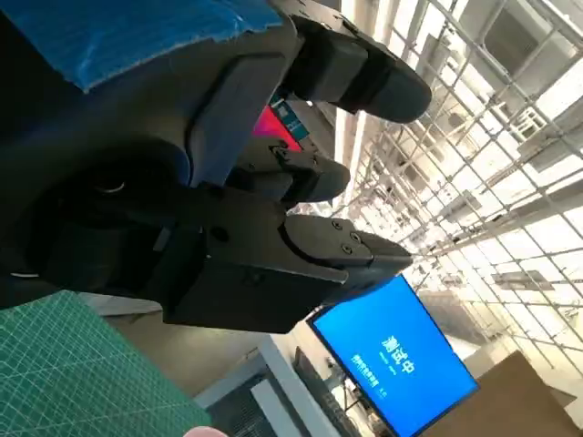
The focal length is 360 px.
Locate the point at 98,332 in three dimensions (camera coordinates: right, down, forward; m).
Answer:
(-0.232, 0.136, 0.430)

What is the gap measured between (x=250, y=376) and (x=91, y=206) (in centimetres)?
107.1

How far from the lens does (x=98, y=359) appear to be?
1.316 ft

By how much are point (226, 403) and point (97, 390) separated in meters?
0.73

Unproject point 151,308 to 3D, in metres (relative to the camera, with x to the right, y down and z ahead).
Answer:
(-0.741, 0.467, 1.903)

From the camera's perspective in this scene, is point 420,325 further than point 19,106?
Yes

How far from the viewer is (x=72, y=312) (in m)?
0.41

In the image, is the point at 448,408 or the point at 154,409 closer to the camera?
the point at 154,409

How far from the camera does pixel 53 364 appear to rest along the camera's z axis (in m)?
0.34

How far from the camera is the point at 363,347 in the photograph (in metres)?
1.14

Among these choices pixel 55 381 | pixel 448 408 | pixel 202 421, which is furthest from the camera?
pixel 448 408

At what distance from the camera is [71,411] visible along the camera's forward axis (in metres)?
0.32

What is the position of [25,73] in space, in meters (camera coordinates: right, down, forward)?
(-0.036, -0.020, 0.048)

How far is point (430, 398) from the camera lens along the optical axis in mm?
1108

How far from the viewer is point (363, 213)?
529.1cm

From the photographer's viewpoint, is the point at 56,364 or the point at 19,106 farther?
the point at 56,364

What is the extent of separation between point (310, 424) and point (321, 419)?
0.108 feet

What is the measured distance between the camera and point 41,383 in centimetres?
31.3

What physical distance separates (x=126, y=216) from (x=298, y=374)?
1088 millimetres

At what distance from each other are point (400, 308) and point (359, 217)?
417.7cm

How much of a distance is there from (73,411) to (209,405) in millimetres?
778

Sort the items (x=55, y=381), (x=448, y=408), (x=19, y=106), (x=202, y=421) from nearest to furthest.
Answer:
(x=19, y=106)
(x=55, y=381)
(x=202, y=421)
(x=448, y=408)

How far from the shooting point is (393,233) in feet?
17.09
